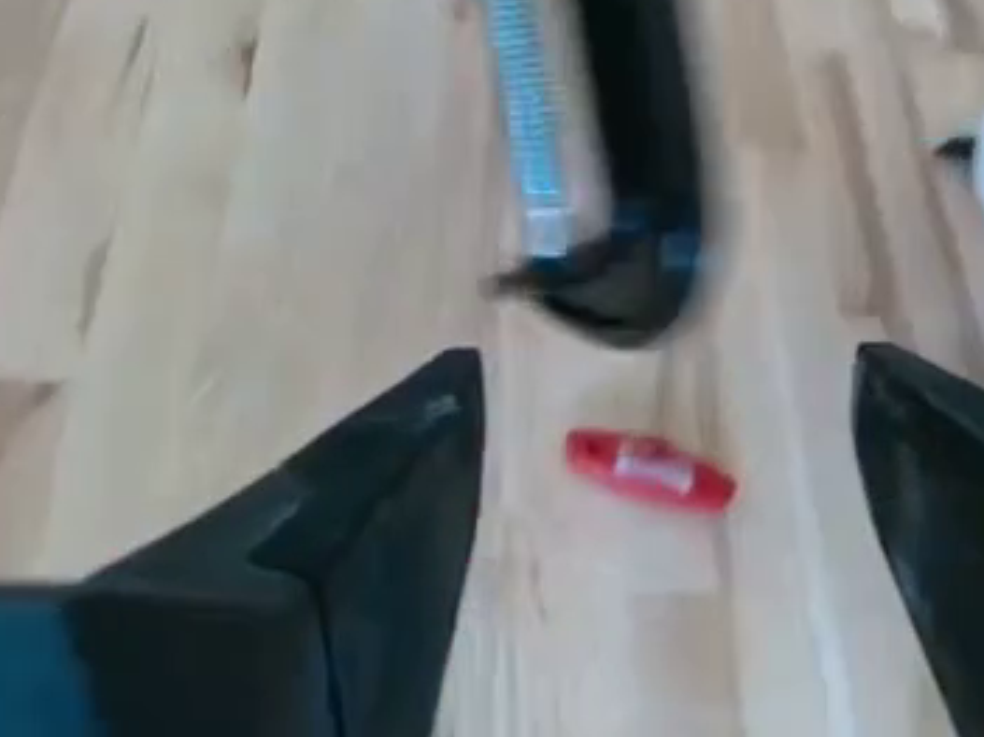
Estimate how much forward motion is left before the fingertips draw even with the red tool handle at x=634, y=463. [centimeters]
23.4 centimeters.
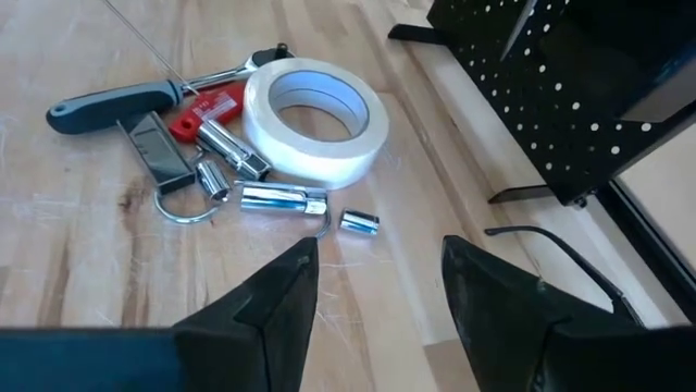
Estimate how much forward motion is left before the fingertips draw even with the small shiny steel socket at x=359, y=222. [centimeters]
13.3 centimeters.
